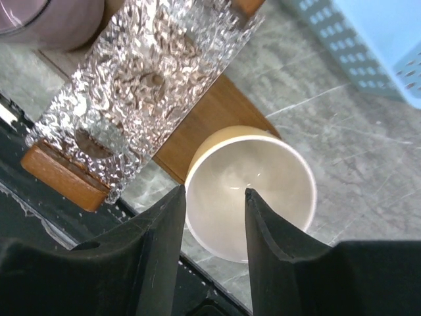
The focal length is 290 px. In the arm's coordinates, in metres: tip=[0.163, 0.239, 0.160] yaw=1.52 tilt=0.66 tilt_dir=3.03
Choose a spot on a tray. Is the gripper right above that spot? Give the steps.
Tray: pixel (223, 119)
Spot straight below the gripper: (213, 145)
Offset right in the picture ≈ 0.010 m
Offset up in the picture ≈ 0.029 m
Picture right, in the arm's axes = (cos(yaw), sin(yaw)) = (cos(1.52), sin(1.52)) = (0.051, 0.999)
Picture up, in the arm's axes = (-sin(yaw), cos(yaw)) = (-0.999, 0.051)
Move = offset right · picture right + offset up · picture up = 0.010 · (0.051, 0.999) + 0.029 · (-0.999, 0.051) = (-0.028, 0.011) m
Goal = tip + move = (0.163, 0.239) + (-0.028, 0.011) = (0.135, 0.250) m
Distance to move = √((-0.028)² + 0.011²) = 0.030 m
Lined up (within 0.02 m)? 0.030 ≥ 0.02, so no
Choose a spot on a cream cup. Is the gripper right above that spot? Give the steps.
Cream cup: pixel (269, 191)
Spot straight below the gripper: (213, 145)
Offset right in the picture ≈ 0.044 m
Offset up in the picture ≈ -0.025 m
Picture right, in the arm's axes = (cos(yaw), sin(yaw)) = (cos(1.52), sin(1.52)) = (0.051, 0.999)
Picture up, in the arm's axes = (-sin(yaw), cos(yaw)) = (-0.999, 0.051)
Move = offset right · picture right + offset up · picture up = 0.044 · (0.051, 0.999) + (-0.025) · (-0.999, 0.051) = (0.027, 0.043) m
Goal = tip + move = (0.163, 0.239) + (0.027, 0.043) = (0.190, 0.282) m
Distance to move = √(0.027² + 0.043²) = 0.051 m
Lined up (within 0.02 m)? 0.051 ≥ 0.02, so no
